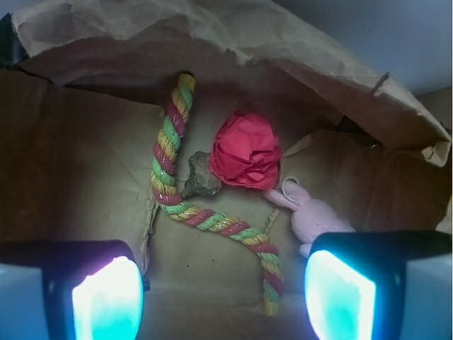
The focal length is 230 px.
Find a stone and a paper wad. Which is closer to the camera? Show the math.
Stone: pixel (202, 178), depth ≈ 17.1 cm
Paper wad: pixel (246, 150), depth ≈ 14.8 cm
Comparison: 14.8 < 17.1
Answer: paper wad
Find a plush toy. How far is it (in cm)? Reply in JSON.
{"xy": [311, 217], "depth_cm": 17.7}
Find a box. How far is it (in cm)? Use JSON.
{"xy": [78, 171], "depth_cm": 19.0}
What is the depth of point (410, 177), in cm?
12.0
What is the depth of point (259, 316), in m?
0.19
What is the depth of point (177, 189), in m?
0.19
